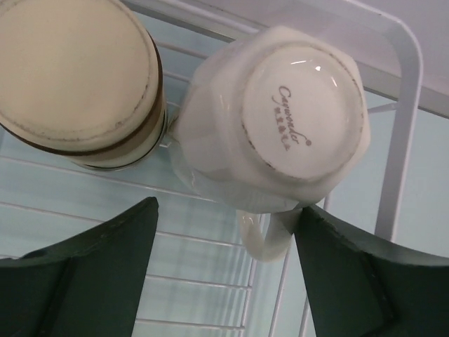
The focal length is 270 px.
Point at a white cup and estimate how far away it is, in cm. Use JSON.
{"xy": [270, 129], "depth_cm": 8.5}
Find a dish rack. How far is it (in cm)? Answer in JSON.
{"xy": [206, 289], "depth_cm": 21.0}
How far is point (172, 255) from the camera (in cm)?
20.5
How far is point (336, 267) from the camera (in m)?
0.089
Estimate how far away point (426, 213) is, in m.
0.256
